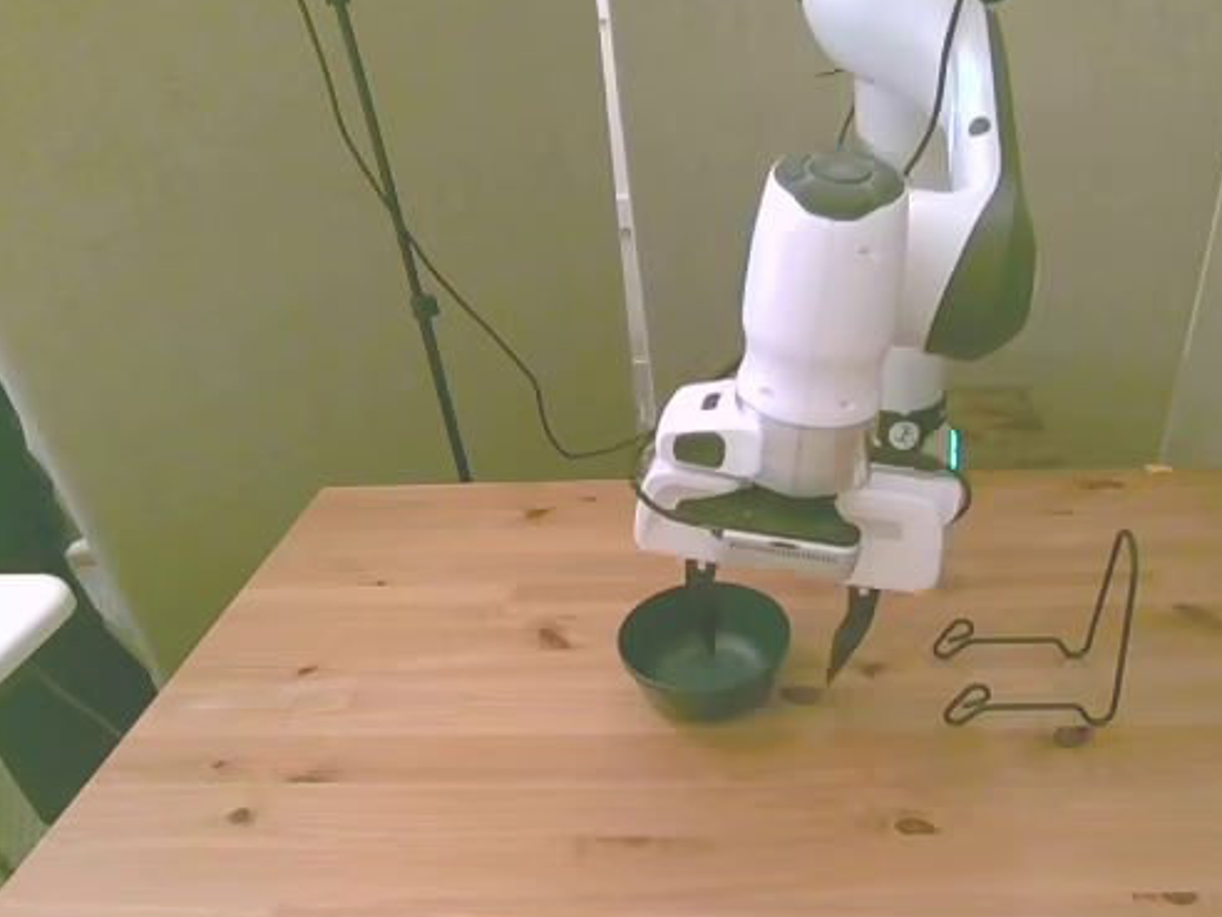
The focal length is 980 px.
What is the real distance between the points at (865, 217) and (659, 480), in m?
0.203
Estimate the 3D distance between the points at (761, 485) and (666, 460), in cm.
5.9
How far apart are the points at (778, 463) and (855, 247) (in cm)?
12.9
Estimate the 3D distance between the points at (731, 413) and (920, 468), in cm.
12.0
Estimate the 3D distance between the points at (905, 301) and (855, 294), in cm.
8.9
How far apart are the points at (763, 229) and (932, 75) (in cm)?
24.6
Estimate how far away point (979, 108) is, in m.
0.621
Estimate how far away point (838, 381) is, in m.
0.533
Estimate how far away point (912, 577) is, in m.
0.621
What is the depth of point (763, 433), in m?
0.554
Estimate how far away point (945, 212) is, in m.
0.572
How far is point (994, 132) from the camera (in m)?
0.613
